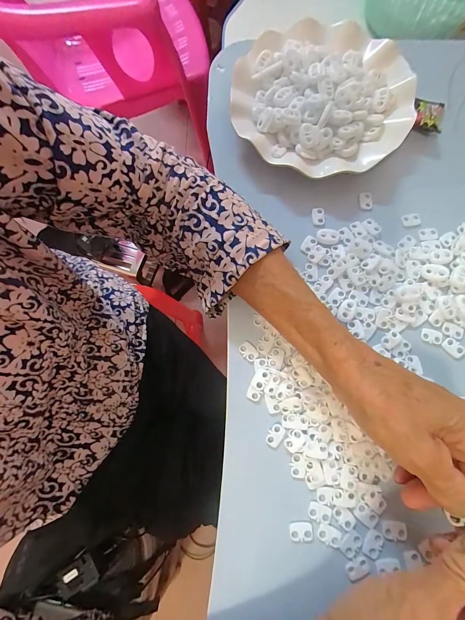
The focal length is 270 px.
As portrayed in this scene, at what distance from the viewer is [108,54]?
1.994 feet

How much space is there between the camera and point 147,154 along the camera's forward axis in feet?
0.703

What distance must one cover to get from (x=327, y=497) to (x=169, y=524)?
240 mm

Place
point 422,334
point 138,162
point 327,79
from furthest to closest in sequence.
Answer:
point 327,79 → point 422,334 → point 138,162

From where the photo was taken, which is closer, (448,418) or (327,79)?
(448,418)

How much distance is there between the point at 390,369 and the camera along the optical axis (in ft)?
0.577

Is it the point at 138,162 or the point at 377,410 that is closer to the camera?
the point at 377,410

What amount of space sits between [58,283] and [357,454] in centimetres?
30.7

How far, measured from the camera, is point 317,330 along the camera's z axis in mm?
194

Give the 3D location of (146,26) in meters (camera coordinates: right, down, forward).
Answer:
(-0.178, -0.588, 0.571)

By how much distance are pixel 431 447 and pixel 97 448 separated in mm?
321

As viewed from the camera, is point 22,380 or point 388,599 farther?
point 22,380

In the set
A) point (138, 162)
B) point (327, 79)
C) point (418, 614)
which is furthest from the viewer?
point (327, 79)

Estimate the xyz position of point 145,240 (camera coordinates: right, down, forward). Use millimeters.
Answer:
(-83, -66, 262)

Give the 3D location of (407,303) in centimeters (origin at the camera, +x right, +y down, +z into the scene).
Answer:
(15.9, -0.6, 25.0)

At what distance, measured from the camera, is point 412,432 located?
0.524 feet

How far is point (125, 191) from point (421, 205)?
284 mm

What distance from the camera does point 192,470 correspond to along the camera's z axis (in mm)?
374

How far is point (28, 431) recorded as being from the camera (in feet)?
0.787

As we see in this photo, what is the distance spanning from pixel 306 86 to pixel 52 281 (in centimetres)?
32.1

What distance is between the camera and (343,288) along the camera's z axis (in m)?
0.264

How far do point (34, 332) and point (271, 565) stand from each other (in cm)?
26.4

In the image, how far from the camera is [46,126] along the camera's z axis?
0.515 feet
